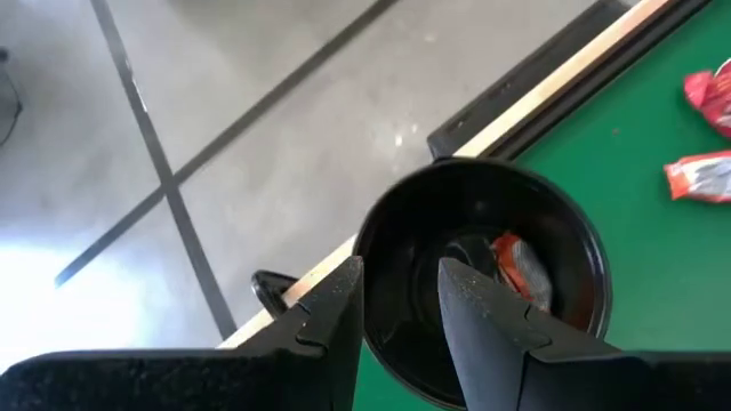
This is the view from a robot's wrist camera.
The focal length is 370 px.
If the photo were rotated 180 degrees, would the black cup seen at column 468, row 199 be to the right or left of the red packet seen at column 706, row 85?
(1) right
(2) left
(1)
If the black cup seen at column 468, row 199 were moved across to the opposite side of the gripper, which way would it go in the image, left or right?
(1) right
(2) left
(2)
Which side of the red packet seen at column 706, row 85 is its near side to the gripper, left or right, as the camera sees it?
(1) left
(2) right
(1)
